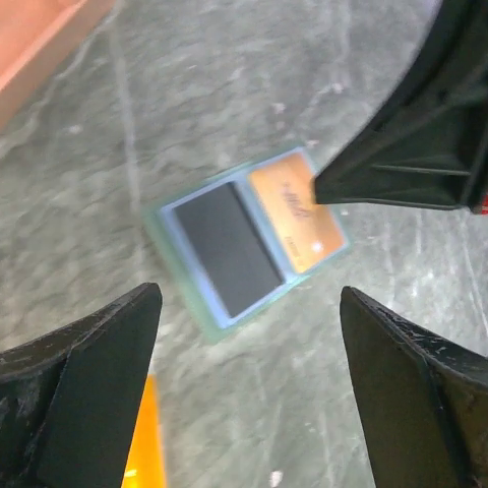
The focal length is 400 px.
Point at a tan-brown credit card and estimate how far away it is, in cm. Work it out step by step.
Position in the image: (307, 229)
Opposite edges: (274, 162), (322, 260)
Size in pixels = sqrt((322 - 274)**2 + (260 - 162)**2) = 109 px
Physical size ~ 8.8 cm
Distance = focal length * physical size / size in pixels = 400 * 8.8 / 109 = 32.3 cm
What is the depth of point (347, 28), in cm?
39.9
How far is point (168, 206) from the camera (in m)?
0.275
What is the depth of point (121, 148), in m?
0.267
